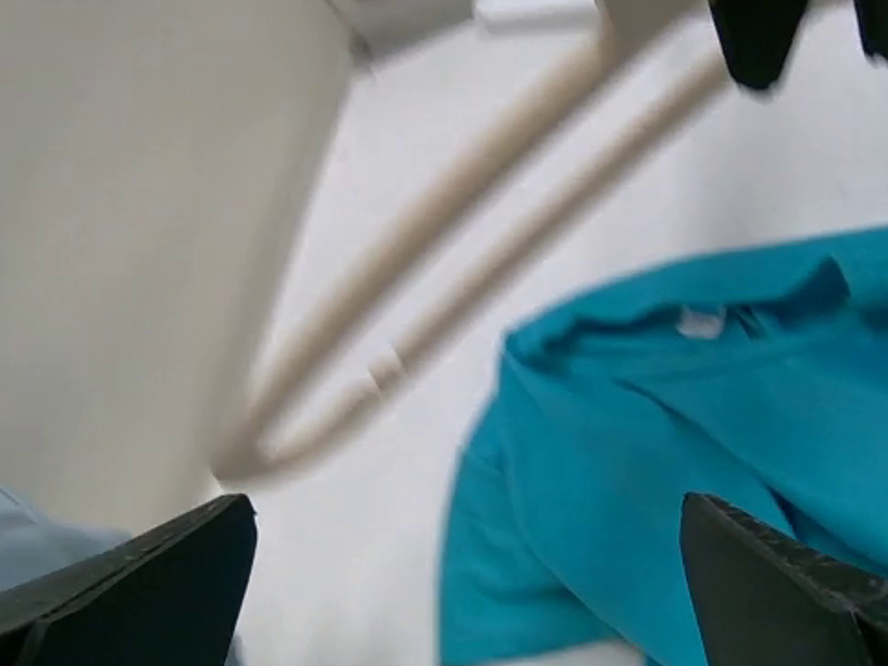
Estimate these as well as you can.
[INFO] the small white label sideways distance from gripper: Right 12.9cm
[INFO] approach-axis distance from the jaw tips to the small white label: 23.2cm
